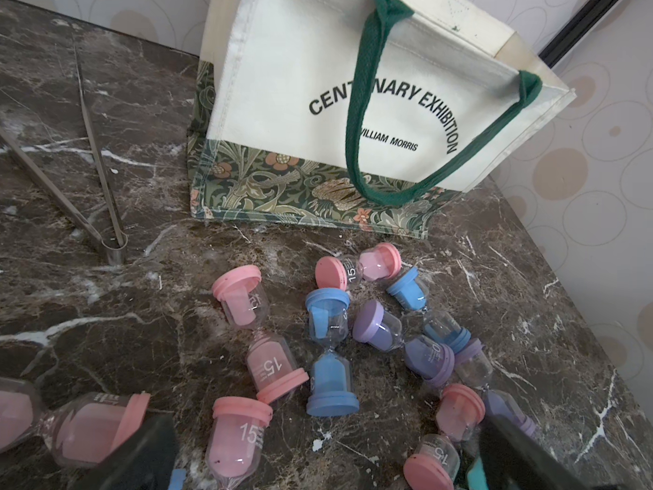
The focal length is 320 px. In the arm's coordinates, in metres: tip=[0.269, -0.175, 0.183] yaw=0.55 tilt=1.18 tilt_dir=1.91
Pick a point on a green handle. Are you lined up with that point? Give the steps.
Green handle: pixel (392, 9)
Spot straight below the gripper: (212, 478)
Gap right in the picture ≈ 0.017 m
Gap up in the picture ≈ 0.210 m
Picture right, in the arm's axes = (cos(yaw), sin(yaw)) = (cos(0.55), sin(0.55)) = (0.853, 0.523)
Picture up, in the arm's axes = (-sin(yaw), cos(yaw)) = (-0.523, 0.853)
Move = gap right · picture right + gap up · picture up = 0.017 · (0.853, 0.523) + 0.210 · (-0.523, 0.853) = (-0.095, 0.188) m
Goal = tip + move = (0.269, -0.175) + (-0.095, 0.188) = (0.174, 0.013) m
Distance to move = √((-0.095)² + 0.188²) = 0.211 m
Lined up (within 0.02 m)? 0.211 ≥ 0.02, so no
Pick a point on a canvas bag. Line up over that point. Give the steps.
Canvas bag: pixel (360, 80)
Spot straight below the gripper: (212, 478)
Gap right in the picture ≈ 0.017 m
Gap up in the picture ≈ 0.196 m
Picture right, in the arm's axes = (cos(yaw), sin(yaw)) = (cos(0.55), sin(0.55)) = (0.853, 0.523)
Picture up, in the arm's axes = (-sin(yaw), cos(yaw)) = (-0.523, 0.853)
Move = gap right · picture right + gap up · picture up = 0.017 · (0.853, 0.523) + 0.196 · (-0.523, 0.853) = (-0.088, 0.176) m
Goal = tip + move = (0.269, -0.175) + (-0.088, 0.176) = (0.181, 0.001) m
Distance to move = √((-0.088)² + 0.176²) = 0.197 m
Lined up before the move (within 0.02 m)? 0.197 ≥ 0.02, so no
